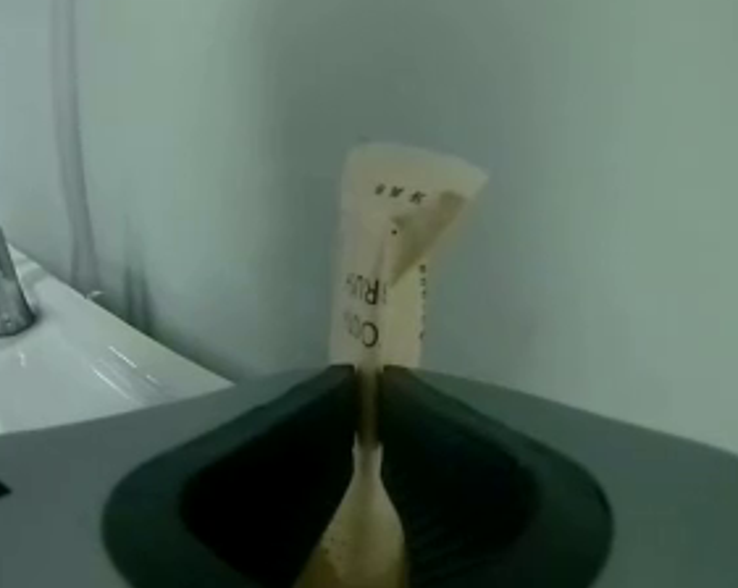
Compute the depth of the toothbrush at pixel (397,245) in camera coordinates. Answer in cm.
The toothbrush at pixel (397,245) sits about 11.4cm away.
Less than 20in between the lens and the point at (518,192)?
yes
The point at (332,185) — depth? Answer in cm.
Looks like 31.0cm.
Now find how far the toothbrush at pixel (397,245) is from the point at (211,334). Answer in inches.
Roughly 17.1in.
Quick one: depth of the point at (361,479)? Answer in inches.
It's roughly 4.9in from the lens.
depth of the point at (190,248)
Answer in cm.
That's 45.1cm.
